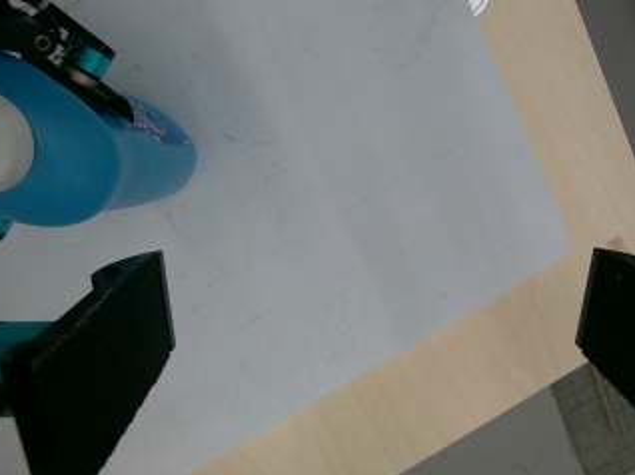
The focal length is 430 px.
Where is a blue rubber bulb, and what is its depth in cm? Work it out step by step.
Position in the image: (110, 164)
Edge pixels: (46, 224), (87, 107)
Size in pixels = sqrt((87 - 46)^2 + (224 - 107)^2) = 124 px
True size: about 4.7 cm
Distance from the camera = focal length * true size / size in pixels = 430 * 4.7 / 124 = 16.3 cm
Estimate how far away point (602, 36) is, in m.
1.069
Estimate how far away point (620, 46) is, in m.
1.079
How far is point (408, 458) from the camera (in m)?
0.386
